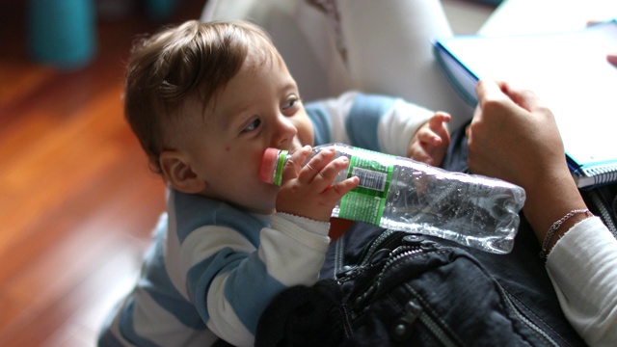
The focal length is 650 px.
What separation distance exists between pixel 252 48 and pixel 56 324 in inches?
32.6

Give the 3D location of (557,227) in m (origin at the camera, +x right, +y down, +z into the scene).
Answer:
(0.27, 0.06, 0.71)

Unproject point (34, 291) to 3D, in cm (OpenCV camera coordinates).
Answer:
(-58, 25, 139)

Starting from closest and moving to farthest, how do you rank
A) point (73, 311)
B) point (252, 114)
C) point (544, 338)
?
1. point (544, 338)
2. point (252, 114)
3. point (73, 311)

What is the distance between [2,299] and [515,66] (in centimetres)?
111

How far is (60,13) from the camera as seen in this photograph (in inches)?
75.0

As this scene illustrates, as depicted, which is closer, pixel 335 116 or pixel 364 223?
pixel 364 223

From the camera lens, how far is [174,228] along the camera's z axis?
0.86 meters

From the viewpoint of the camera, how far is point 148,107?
82 cm

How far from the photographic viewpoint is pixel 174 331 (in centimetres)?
91

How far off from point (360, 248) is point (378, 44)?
359 millimetres

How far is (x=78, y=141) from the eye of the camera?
1.75 meters

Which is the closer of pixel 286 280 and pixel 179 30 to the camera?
pixel 286 280

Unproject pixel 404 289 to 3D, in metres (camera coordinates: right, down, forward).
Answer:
(0.10, 0.12, 0.65)

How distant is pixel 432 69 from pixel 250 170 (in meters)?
0.35

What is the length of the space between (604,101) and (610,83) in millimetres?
47

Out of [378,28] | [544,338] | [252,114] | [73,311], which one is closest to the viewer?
[544,338]

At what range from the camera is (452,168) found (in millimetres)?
860

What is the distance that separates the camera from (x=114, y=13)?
88.2 inches

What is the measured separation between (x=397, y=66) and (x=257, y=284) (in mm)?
452

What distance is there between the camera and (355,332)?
67 cm

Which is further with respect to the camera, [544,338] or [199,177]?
[199,177]

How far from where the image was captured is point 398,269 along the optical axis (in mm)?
662
